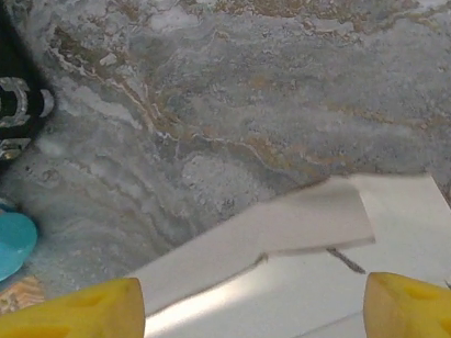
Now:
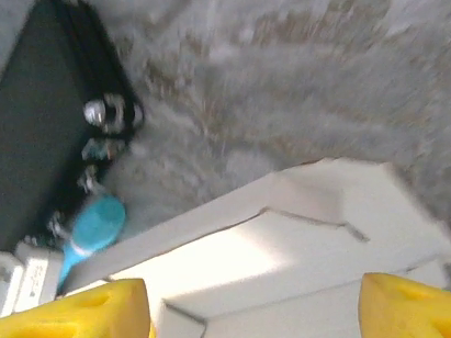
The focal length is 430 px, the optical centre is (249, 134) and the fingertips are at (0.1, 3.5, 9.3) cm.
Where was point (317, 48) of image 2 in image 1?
[314, 23]
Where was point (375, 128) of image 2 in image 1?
[399, 134]
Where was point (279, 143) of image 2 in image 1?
[259, 146]
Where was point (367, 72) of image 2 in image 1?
[387, 59]
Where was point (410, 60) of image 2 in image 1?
out of view
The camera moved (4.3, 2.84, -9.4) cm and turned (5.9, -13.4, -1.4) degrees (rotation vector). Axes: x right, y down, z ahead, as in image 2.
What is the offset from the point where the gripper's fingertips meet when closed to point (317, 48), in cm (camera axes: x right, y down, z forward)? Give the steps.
Same point in image 1: (314, 23)
Lens distortion: small
Without the rotation = (314, 23) rotated by (-5.9, 13.4, 1.4) degrees = (422, 67)
Disparity in x = 422 - 317 = 105 px
Pixels from centre = 422 - 249 = 173 px
Depth = (focal length × move right - pixels from centre × move ahead) / disparity = (430 × 4.3 - 173 × (-9.4)) / 105 = (1849 - (-1626.2)) / 105 = 3475.2 / 105 = 33.1 cm
Right of the camera = (x - centre x) × depth / focal length = (317 - 249) × 33.1 / 430 = 5.2 cm
Down from the camera = (y - centre y) × depth / focal length = (48 - 134) × 33.1 / 430 = -6.6 cm
From the fingertips = (right, down, depth) - fingertips = (5.2, -6.6, 33.1) - (0.1, 3.5, 9.3) = (5.1, -10.1, 23.8) cm
Between the fingers? no
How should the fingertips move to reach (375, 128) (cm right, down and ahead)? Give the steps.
Same point in image 1: (399, 134)
Lens distortion: small
Without the rotation = (399, 134) rotated by (-5.9, 13.4, 1.4) degrees = (525, 187)
Disparity in x = 525 - 375 = 150 px
Pixels from centre = 525 - 249 = 276 px
Depth = (focal length × move right - pixels from centre × move ahead) / disparity = (430 × 4.3 - 276 × (-9.4)) / 150 = (1849 - (-2594.4)) / 150 = 4443.4 / 150 = 29.6 cm
Right of the camera = (x - centre x) × depth / focal length = (375 - 249) × 29.6 / 430 = 8.7 cm
Down from the camera = (y - centre y) × depth / focal length = (128 - 134) × 29.6 / 430 = -0.4 cm
From the fingertips = (right, down, depth) - fingertips = (8.7, -0.4, 29.6) - (0.1, 3.5, 9.3) = (8.6, -3.9, 20.3) cm
Between the fingers? no
